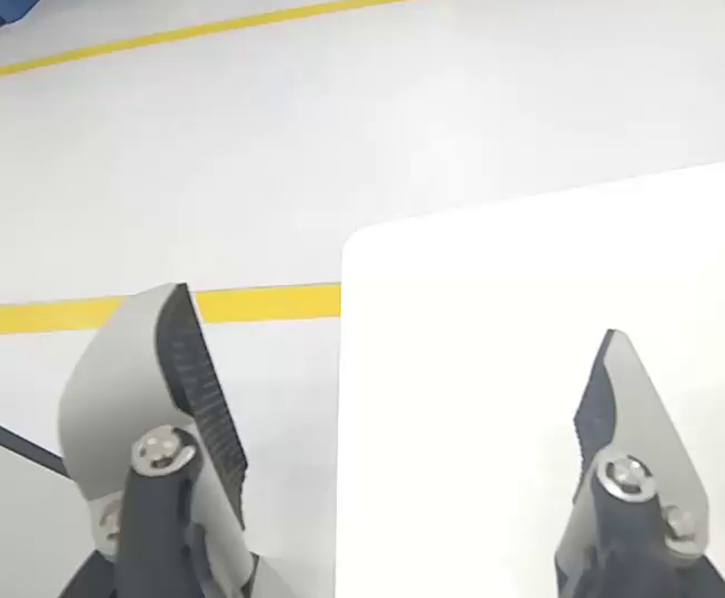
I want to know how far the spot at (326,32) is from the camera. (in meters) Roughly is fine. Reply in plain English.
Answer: The camera's distance to the spot at (326,32) comes out to 2.1 meters.
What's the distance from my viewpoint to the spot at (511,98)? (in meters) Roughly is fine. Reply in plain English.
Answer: The spot at (511,98) appears at a camera distance of 1.6 meters.
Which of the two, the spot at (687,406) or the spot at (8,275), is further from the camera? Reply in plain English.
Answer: Of the pair the spot at (687,406) and the spot at (8,275), the one farther out is the spot at (8,275).
